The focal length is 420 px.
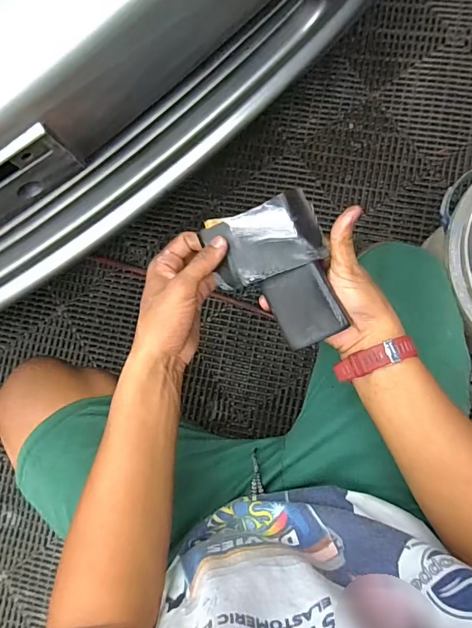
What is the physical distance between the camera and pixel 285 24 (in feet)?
1.691

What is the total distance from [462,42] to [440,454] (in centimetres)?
89.4

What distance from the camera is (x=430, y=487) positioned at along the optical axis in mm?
375

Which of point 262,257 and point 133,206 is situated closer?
point 262,257

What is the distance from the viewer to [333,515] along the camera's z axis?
1.318 feet

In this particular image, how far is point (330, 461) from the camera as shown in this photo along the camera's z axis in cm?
49.9

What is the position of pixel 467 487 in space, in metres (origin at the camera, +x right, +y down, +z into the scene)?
(0.195, 0.147, 0.358)

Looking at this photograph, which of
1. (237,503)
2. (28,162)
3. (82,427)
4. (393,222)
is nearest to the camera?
(28,162)

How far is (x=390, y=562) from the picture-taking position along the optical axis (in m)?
0.336

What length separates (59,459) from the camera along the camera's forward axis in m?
0.508

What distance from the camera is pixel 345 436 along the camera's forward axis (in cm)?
50.0

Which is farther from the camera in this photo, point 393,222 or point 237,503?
point 393,222

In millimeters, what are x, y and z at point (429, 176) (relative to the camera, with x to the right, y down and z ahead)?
(392, -279, 862)

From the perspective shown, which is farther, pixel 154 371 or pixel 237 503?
pixel 237 503

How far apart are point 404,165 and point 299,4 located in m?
0.461

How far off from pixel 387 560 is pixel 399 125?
0.831 metres

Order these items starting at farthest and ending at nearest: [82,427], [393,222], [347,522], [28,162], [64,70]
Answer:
[393,222]
[82,427]
[347,522]
[28,162]
[64,70]

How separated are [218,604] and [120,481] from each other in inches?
4.93

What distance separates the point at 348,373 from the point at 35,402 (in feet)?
1.275

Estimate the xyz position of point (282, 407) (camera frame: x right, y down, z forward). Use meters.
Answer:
(0.093, 0.188, 0.854)

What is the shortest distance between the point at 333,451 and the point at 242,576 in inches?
7.79

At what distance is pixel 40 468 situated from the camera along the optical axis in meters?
0.508

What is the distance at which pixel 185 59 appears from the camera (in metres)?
0.381
